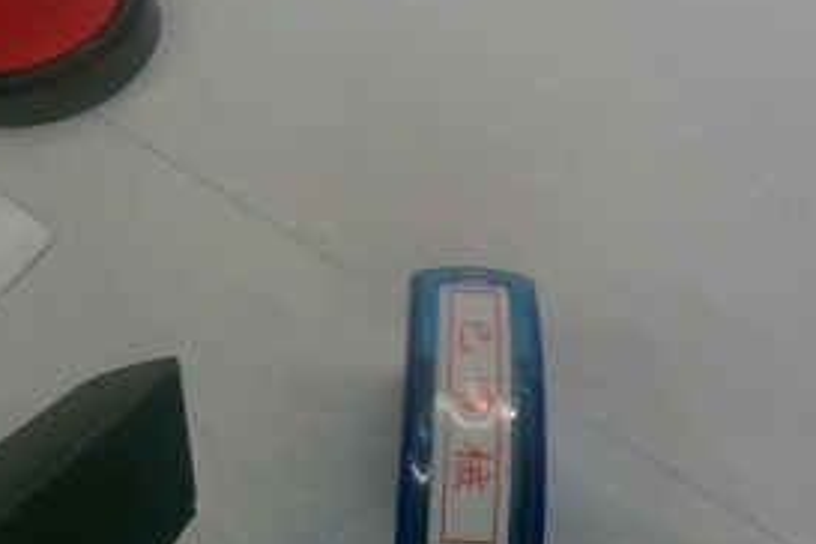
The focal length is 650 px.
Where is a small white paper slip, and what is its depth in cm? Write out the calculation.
Pixel: (470, 482)
Edge pixels: (434, 419), (508, 423)
Size in pixels = √((508 − 434)² + (423 − 419)²) = 74 px
Actual size ≈ 1.0 cm
Depth = focal length × actual size / size in pixels = 650 × 1.0 / 74 = 8.8 cm
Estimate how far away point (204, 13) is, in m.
0.188
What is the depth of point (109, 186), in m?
0.164
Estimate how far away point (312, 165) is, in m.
0.170
